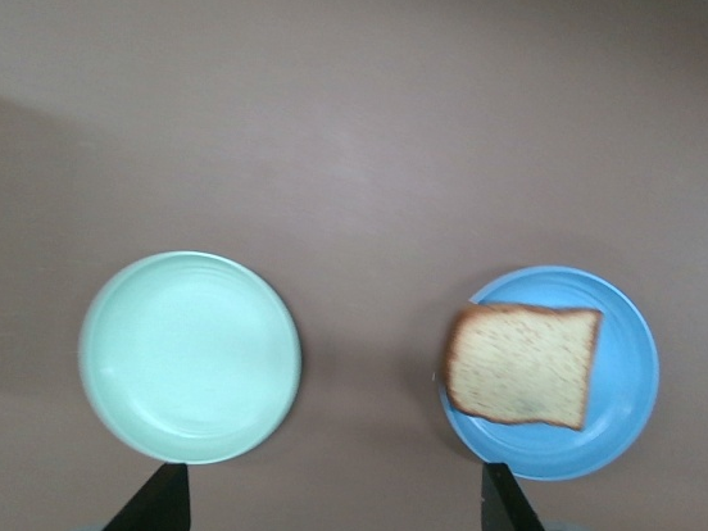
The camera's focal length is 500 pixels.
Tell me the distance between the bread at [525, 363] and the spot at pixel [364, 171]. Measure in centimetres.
Approx. 23.0cm
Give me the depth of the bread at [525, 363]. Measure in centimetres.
Approx. 43.9cm
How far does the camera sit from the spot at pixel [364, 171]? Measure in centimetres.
Approx. 47.2cm
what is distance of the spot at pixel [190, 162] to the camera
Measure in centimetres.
Approx. 47.9cm
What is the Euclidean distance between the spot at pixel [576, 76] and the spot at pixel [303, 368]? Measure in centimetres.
Approx. 37.8cm
